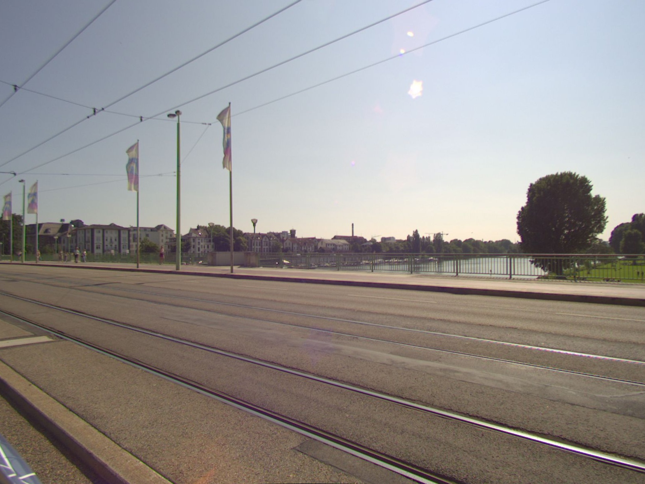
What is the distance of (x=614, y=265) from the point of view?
15936 mm

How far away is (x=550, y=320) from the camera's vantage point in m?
8.48

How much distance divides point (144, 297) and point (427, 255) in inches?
546

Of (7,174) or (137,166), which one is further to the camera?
(137,166)

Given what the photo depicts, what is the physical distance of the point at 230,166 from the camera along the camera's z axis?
77.8 ft

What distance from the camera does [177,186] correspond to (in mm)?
27539

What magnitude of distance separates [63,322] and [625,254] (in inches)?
727

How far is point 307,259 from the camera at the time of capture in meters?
26.0

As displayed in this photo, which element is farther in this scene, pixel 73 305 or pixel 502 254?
pixel 502 254

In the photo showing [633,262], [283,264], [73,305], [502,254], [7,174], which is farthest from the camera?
[283,264]

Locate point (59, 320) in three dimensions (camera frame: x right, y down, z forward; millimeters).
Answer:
(-5323, 1543, 8036)

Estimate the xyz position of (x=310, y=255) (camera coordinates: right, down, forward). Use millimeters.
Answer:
(-808, 873, 25922)

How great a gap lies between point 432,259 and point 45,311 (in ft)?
54.1

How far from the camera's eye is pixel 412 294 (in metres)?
13.9

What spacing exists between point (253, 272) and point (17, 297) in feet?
45.9

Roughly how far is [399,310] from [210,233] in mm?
25661

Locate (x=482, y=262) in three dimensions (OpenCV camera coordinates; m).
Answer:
(7.46, 0.92, 18.95)

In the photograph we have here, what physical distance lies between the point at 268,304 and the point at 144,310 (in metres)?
2.91

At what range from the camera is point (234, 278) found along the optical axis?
2244 cm

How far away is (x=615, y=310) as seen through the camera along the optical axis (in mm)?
10022

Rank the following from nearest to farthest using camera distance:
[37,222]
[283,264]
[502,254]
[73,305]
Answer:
[73,305] < [502,254] < [283,264] < [37,222]

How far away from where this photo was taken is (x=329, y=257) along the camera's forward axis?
24.9 meters
